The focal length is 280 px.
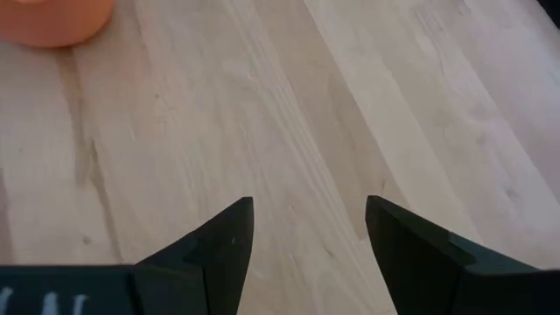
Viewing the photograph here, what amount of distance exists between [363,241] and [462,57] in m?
0.21

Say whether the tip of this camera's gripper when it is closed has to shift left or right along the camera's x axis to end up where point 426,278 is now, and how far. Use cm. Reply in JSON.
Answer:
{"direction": "right", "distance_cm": 2.5}

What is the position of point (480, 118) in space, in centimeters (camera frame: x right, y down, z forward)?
(17.6, -3.6, 24.7)

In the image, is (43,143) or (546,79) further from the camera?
(546,79)

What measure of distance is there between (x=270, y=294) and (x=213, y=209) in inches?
2.38

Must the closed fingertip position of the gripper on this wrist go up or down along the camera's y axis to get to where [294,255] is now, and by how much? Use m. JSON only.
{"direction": "down", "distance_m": 0.041}

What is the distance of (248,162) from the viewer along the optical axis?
189 mm

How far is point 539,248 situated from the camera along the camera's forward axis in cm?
21.3

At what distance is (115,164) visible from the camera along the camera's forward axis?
17.1 cm

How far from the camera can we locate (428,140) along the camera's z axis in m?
0.23

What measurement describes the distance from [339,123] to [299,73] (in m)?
0.05

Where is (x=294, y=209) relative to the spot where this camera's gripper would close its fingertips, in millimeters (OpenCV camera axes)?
(-2, 14, 75)

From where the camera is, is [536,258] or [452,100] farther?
[452,100]

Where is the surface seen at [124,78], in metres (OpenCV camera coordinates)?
(-0.107, -0.055, 0.191)

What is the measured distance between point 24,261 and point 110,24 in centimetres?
16.2

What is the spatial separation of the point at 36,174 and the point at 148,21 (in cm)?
12.9

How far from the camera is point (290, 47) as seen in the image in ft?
0.75

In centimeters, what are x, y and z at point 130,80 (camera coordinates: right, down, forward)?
(-10.2, -5.3, 19.1)

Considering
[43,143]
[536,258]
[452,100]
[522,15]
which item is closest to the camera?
[43,143]

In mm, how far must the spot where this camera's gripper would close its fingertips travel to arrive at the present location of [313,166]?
90

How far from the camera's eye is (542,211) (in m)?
0.23

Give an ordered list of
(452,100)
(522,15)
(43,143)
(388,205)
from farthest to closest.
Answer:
1. (522,15)
2. (452,100)
3. (43,143)
4. (388,205)

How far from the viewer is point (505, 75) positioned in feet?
0.90

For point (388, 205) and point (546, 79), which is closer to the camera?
point (388, 205)

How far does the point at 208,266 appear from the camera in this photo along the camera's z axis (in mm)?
60

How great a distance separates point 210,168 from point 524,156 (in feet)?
0.87

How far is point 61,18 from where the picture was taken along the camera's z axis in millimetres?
160
